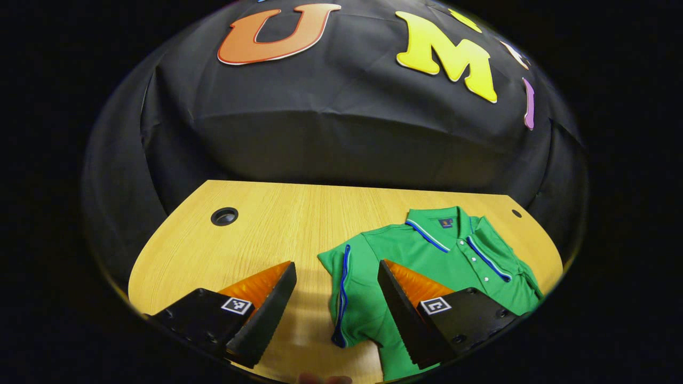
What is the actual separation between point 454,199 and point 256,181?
518mm

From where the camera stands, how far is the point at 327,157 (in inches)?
14.20

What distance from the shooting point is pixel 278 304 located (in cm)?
8.8

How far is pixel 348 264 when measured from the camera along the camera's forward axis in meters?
0.19

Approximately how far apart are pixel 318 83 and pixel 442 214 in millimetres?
399

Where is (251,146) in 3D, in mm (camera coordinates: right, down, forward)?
(-199, -123, 330)

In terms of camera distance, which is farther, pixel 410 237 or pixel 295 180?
pixel 295 180

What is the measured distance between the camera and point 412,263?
0.20m

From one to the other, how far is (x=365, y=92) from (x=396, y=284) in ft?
1.18

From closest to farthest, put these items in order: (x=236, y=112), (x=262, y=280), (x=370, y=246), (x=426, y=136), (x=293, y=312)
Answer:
(x=262, y=280)
(x=293, y=312)
(x=370, y=246)
(x=236, y=112)
(x=426, y=136)

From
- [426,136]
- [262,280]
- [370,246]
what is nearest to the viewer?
[262,280]

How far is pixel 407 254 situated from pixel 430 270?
4.5cm

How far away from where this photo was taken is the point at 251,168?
36.3 cm

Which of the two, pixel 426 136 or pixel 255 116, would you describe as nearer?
pixel 255 116

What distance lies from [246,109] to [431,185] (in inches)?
19.85

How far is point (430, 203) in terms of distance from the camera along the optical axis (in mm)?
362

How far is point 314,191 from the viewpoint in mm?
353

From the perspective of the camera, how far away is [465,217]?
0.30 metres

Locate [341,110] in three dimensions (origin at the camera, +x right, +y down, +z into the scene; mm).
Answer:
(2, -193, 303)

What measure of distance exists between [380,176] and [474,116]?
333 mm

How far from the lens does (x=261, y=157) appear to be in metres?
0.35

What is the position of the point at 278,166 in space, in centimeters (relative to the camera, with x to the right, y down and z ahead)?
(-14.2, -7.6, 36.5)

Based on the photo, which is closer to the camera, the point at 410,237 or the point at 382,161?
the point at 410,237
